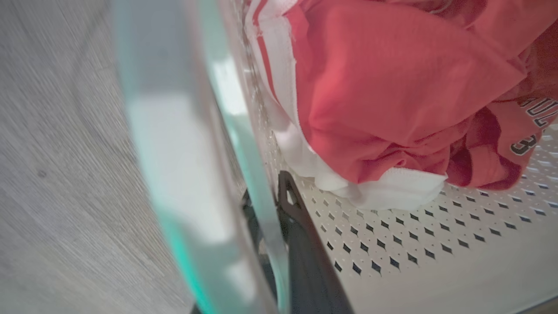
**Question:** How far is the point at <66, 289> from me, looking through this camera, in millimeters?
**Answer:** It's about 340 mm away.

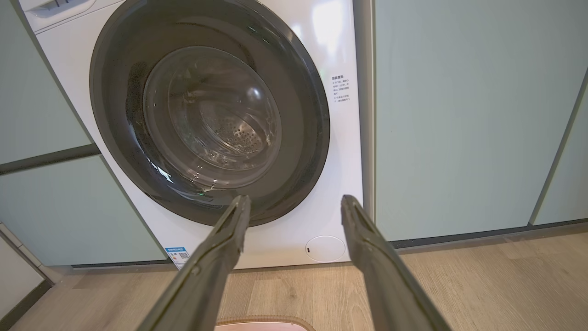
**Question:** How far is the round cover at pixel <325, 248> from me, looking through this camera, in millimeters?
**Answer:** It's about 641 mm away.

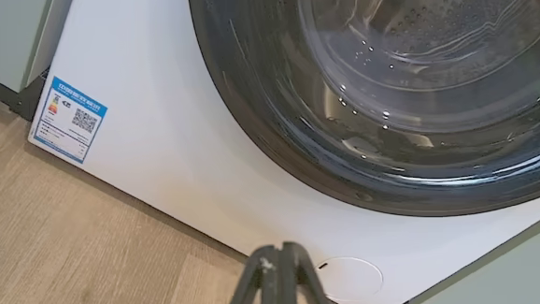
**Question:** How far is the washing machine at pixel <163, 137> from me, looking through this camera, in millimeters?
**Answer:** It's about 580 mm away.

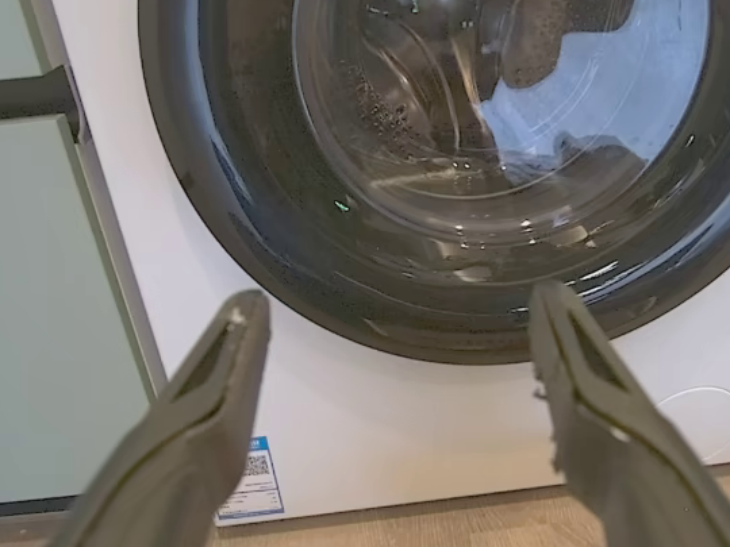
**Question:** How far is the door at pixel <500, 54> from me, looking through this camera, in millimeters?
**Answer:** It's about 479 mm away.

